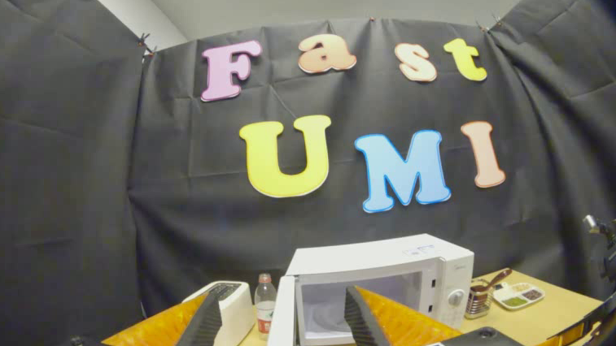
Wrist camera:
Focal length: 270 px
The distance from the camera to the point at (x=390, y=214) is 91.3 centimetres.
By my estimate, the white toaster seen at (x=233, y=310) is 58.5 centimetres from the camera.
Of the pair the point at (x=128, y=209) and the white microwave seen at (x=401, y=270), the one farther out is the point at (x=128, y=209).
In the real scene, the white microwave seen at (x=401, y=270) and the white toaster seen at (x=233, y=310) are separated by 44.5 centimetres, point to point.
Of the point at (x=286, y=225) and the point at (x=247, y=325), the camera is farther from the point at (x=286, y=225).
The segment joining the point at (x=128, y=209) and the point at (x=242, y=261) has a length of 54.2 centimetres.
The depth of the point at (x=91, y=197) is 69.1 centimetres.
